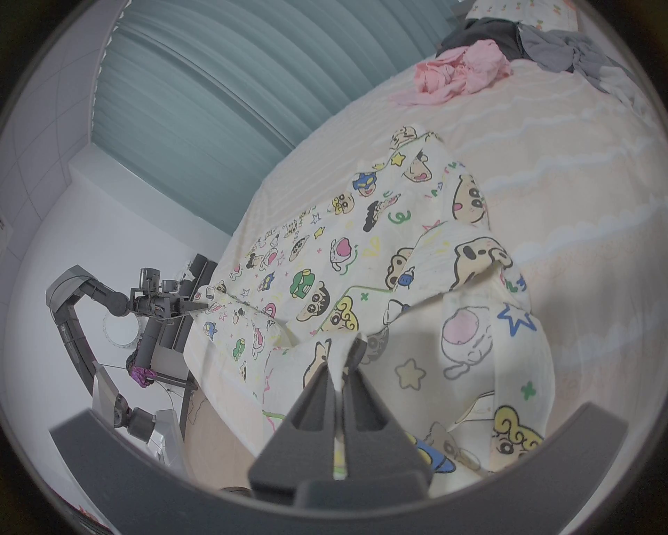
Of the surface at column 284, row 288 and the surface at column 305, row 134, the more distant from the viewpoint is the surface at column 305, row 134.
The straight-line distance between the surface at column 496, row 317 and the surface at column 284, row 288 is 272 mm.
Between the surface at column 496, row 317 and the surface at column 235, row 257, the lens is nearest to the surface at column 496, row 317.
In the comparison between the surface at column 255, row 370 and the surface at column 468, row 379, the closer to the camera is the surface at column 468, row 379.
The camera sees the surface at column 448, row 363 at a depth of 88 mm.
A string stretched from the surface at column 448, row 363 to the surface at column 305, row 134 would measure 1608 mm.
